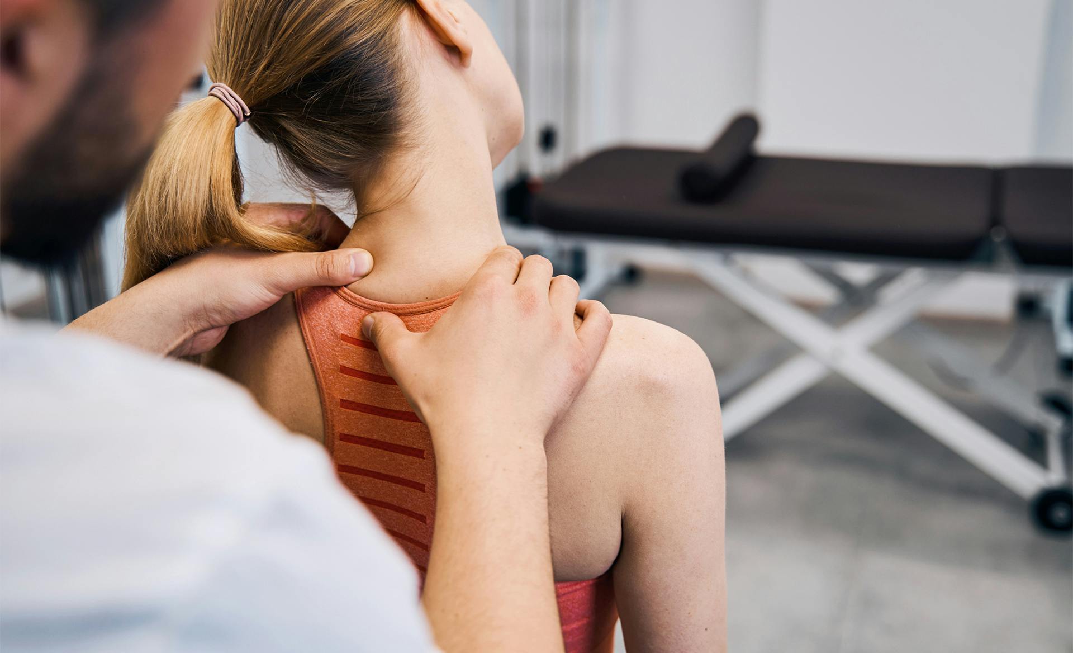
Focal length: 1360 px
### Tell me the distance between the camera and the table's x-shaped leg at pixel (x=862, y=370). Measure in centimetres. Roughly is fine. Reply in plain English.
Relative to the camera, the table's x-shaped leg at pixel (x=862, y=370) sits at a depth of 318cm.

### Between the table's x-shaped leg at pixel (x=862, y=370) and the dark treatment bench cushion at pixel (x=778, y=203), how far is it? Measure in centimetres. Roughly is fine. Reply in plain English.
The estimated distance from the table's x-shaped leg at pixel (x=862, y=370) to the dark treatment bench cushion at pixel (x=778, y=203) is 44cm.

